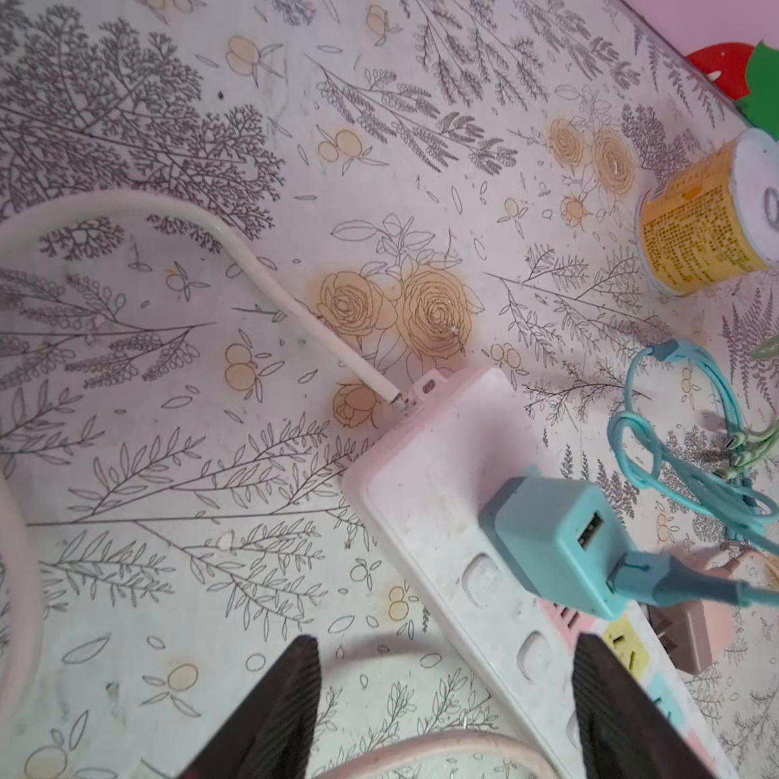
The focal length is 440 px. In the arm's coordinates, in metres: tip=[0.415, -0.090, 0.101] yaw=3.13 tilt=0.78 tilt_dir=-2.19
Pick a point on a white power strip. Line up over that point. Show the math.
White power strip: at (422, 482)
Going straight down, the gripper lands at: (332, 579)
Gap right in the image ≈ 0.024 m
Gap up in the image ≈ 0.035 m
Image right, in the arm's axes = (cos(yaw), sin(yaw)) = (cos(3.13), sin(3.13)) = (-1.000, 0.012)
Image up, in the arm's axes = (-sin(yaw), cos(yaw)) = (-0.012, -1.000)
Move = gap right * image right + gap up * image up = 0.024 * (-1.000, 0.012) + 0.035 * (-0.012, -1.000) = (-0.024, -0.035) m
Target = tip + move = (0.415, -0.090) + (-0.024, -0.035) = (0.391, -0.125) m
Length of the move = sqrt((-0.024)^2 + (-0.035)^2) = 0.042 m
Lined up before moving (within 0.02 m)? 0.042 >= 0.02, so no
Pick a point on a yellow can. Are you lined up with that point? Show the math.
Yellow can: at (717, 228)
Going straight down, the gripper lands at: (332, 579)
Gap right in the image ≈ 0.197 m
Gap up in the image ≈ 0.167 m
Image right, in the arm's axes = (cos(yaw), sin(yaw)) = (cos(3.13), sin(3.13)) = (-1.000, 0.012)
Image up, in the arm's axes = (-sin(yaw), cos(yaw)) = (-0.012, -1.000)
Move = gap right * image right + gap up * image up = 0.197 * (-1.000, 0.012) + 0.167 * (-0.012, -1.000) = (-0.199, -0.165) m
Target = tip + move = (0.415, -0.090) + (-0.199, -0.165) = (0.216, -0.255) m
Length of the move = sqrt((-0.199)^2 + (-0.165)^2) = 0.259 m
Lined up (within 0.02 m)? 0.259 >= 0.02, so no
